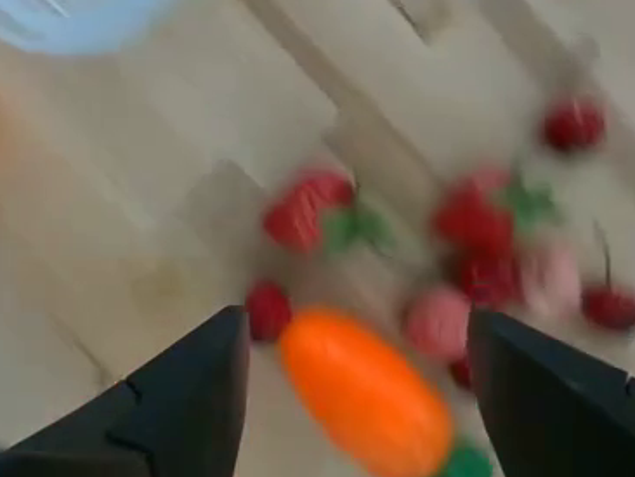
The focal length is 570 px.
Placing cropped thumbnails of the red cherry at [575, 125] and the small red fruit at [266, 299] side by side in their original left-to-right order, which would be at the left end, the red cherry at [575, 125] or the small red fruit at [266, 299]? The small red fruit
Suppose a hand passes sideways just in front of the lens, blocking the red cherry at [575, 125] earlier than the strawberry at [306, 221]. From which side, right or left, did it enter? Right
